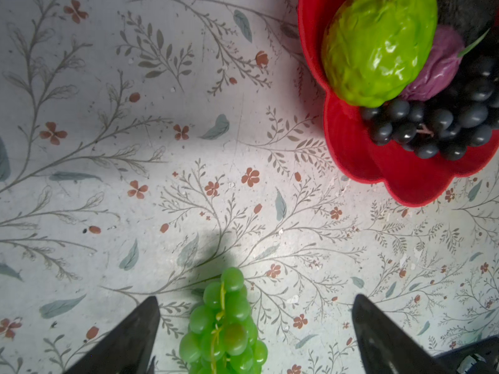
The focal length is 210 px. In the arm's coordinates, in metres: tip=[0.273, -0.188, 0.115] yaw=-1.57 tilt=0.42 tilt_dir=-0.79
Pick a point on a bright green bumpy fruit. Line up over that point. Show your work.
Bright green bumpy fruit: at (378, 38)
Where the gripper would land: (217, 227)
Offset right in the image: about 0.098 m
Offset up in the image: about 0.132 m
Image right, in the arm's axes = (cos(yaw), sin(yaw)) = (cos(-1.57), sin(-1.57)) = (0.001, -1.000)
Image up, in the arm's axes = (-sin(yaw), cos(yaw)) = (1.000, 0.001)
Move = offset right * image right + offset up * image up = 0.098 * (0.001, -1.000) + 0.132 * (1.000, 0.001) = (0.132, -0.098) m
New position = tip + move = (0.273, -0.188) + (0.132, -0.098) = (0.405, -0.286) m
Length of the move = sqrt(0.132^2 + (-0.098)^2) = 0.164 m
Already lined up (within 0.02 m)? 0.164 >= 0.02, so no
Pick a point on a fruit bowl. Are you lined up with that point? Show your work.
Fruit bowl: at (417, 179)
Where the gripper would land: (217, 227)
Offset right in the image: about 0.191 m
Offset up in the image: about 0.037 m
Image right, in the arm's axes = (cos(yaw), sin(yaw)) = (cos(-1.57), sin(-1.57)) = (0.001, -1.000)
Image up, in the arm's axes = (-sin(yaw), cos(yaw)) = (1.000, 0.001)
Move = offset right * image right + offset up * image up = 0.191 * (0.001, -1.000) + 0.037 * (1.000, 0.001) = (0.037, -0.191) m
New position = tip + move = (0.273, -0.188) + (0.037, -0.191) = (0.310, -0.379) m
Length of the move = sqrt(0.037^2 + (-0.191)^2) = 0.195 m
Lined up (within 0.02 m)? 0.195 >= 0.02, so no
